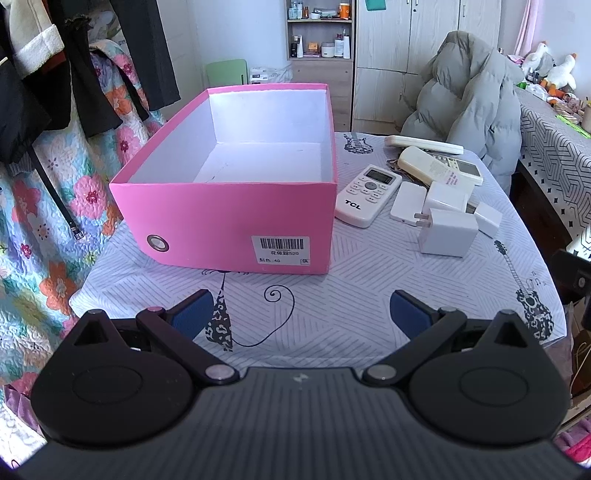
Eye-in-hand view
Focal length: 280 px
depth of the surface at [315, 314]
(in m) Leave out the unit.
0.238
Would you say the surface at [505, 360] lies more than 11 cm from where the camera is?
No.
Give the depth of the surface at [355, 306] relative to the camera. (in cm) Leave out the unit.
24.1
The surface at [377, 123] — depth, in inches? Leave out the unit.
79.6
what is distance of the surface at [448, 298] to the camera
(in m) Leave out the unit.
0.239
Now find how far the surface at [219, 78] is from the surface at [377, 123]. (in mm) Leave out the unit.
1457
